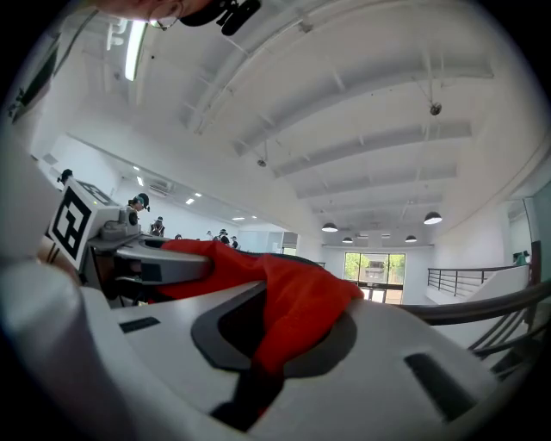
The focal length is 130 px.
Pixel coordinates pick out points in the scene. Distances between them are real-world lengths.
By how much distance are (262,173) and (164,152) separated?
105.76 inches

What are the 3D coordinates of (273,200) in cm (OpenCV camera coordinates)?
(-10.8, -56.9, 439.1)

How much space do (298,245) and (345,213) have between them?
8.545 feet

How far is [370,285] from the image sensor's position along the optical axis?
18.183ft

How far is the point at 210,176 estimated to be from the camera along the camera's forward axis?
2836mm

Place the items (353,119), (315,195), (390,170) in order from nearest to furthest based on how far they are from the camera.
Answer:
(353,119)
(390,170)
(315,195)

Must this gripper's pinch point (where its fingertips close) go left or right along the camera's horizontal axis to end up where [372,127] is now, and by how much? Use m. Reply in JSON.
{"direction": "right", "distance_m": 1.975}

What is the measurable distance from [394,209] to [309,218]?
3.725 metres

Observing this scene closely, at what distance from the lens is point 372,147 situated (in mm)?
2364

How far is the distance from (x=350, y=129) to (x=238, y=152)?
284.0 cm

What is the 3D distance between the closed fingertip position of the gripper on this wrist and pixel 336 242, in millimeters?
7791

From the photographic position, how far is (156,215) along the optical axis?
5225mm

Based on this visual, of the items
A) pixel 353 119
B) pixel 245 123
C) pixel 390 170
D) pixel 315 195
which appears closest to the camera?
pixel 353 119

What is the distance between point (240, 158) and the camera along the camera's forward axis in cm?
338.4

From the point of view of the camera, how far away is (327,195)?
15.566 ft

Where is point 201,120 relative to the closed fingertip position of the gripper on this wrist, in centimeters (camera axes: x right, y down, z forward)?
(-153.4, -203.1, 196.7)

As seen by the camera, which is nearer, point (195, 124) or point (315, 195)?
point (195, 124)

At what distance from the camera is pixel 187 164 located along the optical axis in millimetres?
2415

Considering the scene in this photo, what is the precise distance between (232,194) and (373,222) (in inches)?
243.39

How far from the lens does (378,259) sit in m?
5.714

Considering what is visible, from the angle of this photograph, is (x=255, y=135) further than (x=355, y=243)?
No

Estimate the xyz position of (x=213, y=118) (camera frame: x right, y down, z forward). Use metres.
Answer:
(-1.213, -1.911, 2.025)

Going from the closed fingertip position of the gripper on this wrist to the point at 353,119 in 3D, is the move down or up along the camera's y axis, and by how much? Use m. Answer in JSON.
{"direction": "up", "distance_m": 1.964}

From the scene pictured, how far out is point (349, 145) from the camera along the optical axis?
2644mm

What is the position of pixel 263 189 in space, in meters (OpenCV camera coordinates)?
(-0.401, -0.860, 4.067)

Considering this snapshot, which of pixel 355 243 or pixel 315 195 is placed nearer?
pixel 315 195

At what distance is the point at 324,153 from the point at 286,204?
2.281 meters
